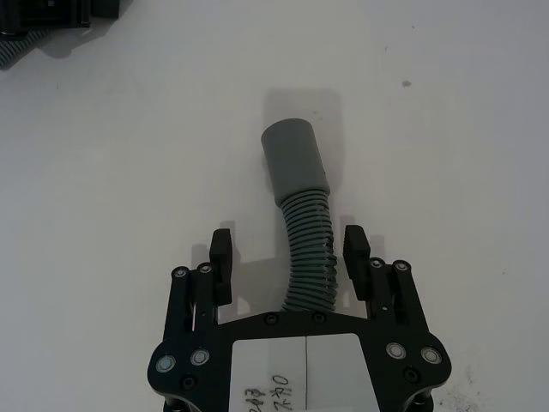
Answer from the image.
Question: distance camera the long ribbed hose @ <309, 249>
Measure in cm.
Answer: 16.2 cm

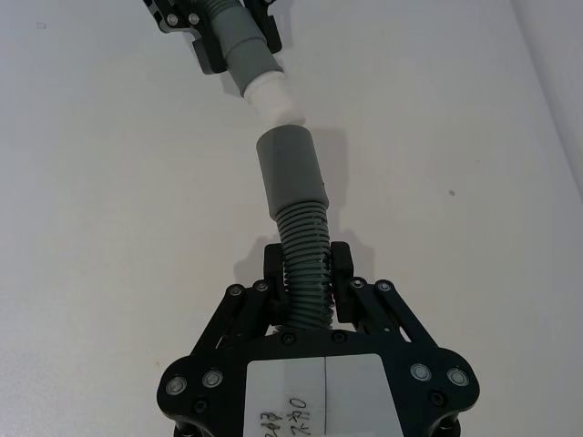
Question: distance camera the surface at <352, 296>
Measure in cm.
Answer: 15.0 cm

